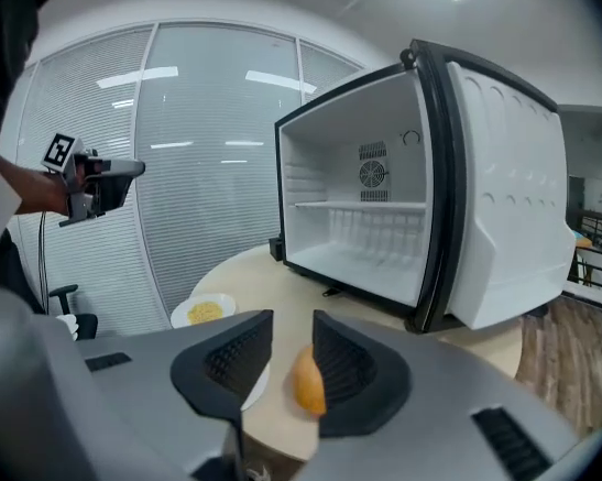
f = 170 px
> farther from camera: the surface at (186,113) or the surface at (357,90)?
surface at (186,113)
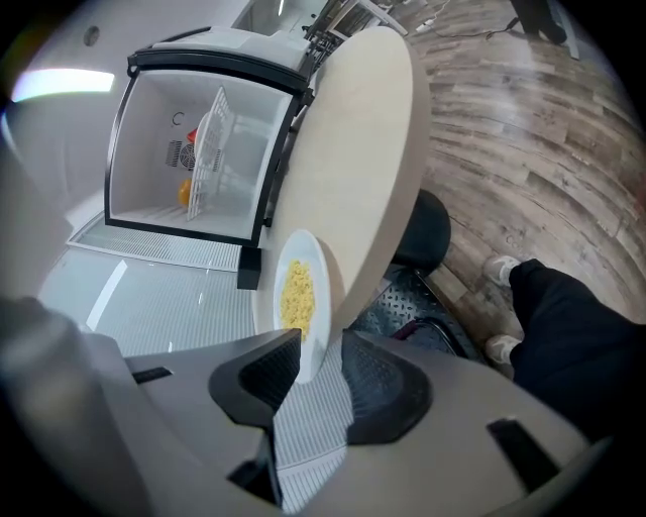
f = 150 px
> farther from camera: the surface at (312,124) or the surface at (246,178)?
surface at (246,178)
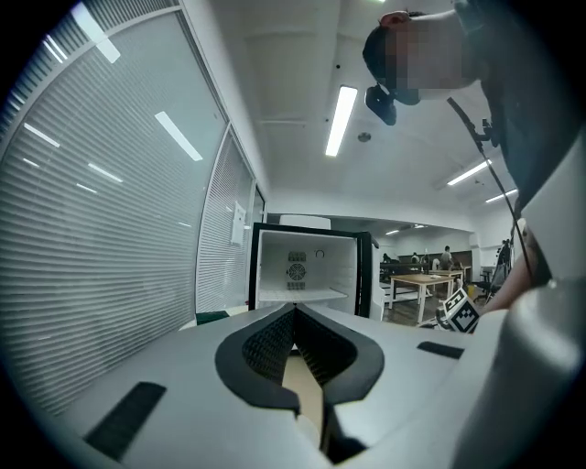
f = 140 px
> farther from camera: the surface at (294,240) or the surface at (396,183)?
surface at (396,183)
